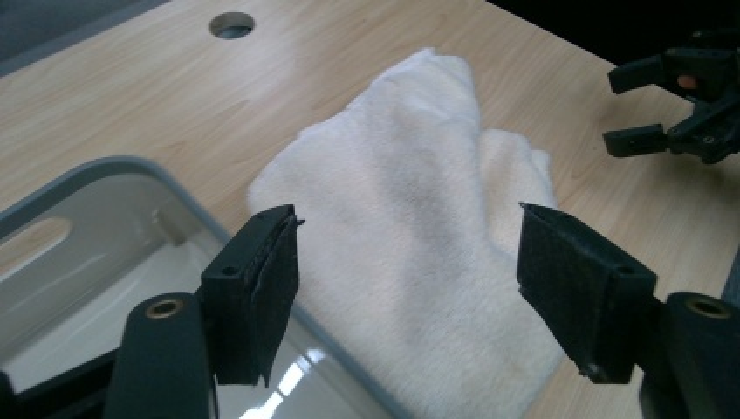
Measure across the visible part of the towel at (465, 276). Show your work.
True size ≈ 25.5 cm
Endpoints: (326, 120), (551, 374)
Apparent size = √((551 - 326)² + (374 - 120)²) = 339 px
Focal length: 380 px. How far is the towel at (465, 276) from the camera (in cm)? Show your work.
Depth = focal length × true size / apparent size = 380 × 25.5 / 339 = 28.6 cm
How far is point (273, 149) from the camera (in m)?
0.334
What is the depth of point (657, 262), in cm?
29.6
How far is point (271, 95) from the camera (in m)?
0.366
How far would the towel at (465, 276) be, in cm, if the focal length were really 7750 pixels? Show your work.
Depth = focal length × true size / apparent size = 7750 × 25.5 / 339 = 583.0 cm
